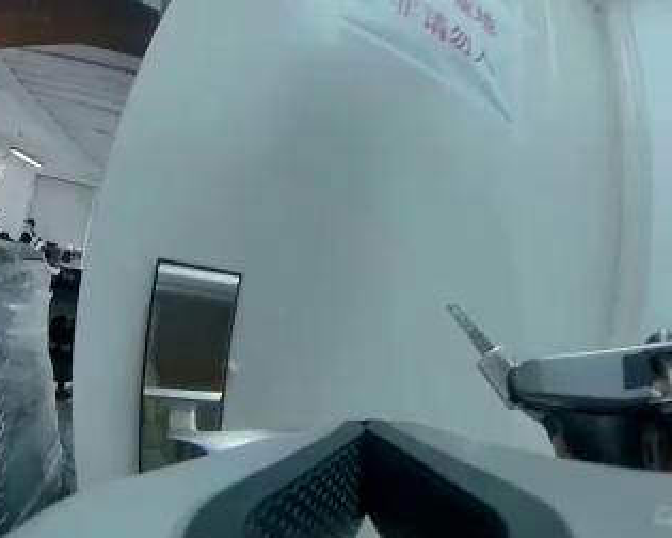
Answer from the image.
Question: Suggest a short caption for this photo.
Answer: Key-like tool near a door handle

Question: If I'm looking through this camera, how far away is the lock plate at x=188, y=346? Reply in plain English.
Answer: Roughly 10.0 inches from the viewpoint.

Question: Are the camera and point x=361, y=208 more than 5.4 inches apart?
Answer: yes

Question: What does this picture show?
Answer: A gripper's view of a pale door with a shiny metal plate and lever handle, a red-lettered sign above, and a key-like metal piece on a dark and silver holder at the right.

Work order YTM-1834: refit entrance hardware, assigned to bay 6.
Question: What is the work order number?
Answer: The work order number is YTM-1834.

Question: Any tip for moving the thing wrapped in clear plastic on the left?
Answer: Avoid tearing the wrap

